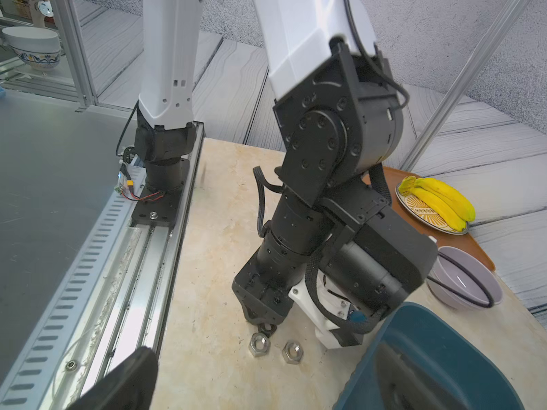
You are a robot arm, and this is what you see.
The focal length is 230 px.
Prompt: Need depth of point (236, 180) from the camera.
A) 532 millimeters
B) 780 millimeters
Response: A

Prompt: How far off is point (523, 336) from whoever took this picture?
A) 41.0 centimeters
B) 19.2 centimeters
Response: A

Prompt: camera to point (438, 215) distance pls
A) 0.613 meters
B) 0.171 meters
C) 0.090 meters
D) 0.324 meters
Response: A

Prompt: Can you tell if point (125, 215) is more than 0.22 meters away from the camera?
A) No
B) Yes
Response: B

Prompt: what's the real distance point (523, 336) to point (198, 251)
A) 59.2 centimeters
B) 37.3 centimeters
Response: A

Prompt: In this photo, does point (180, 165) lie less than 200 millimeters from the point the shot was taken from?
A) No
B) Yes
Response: A

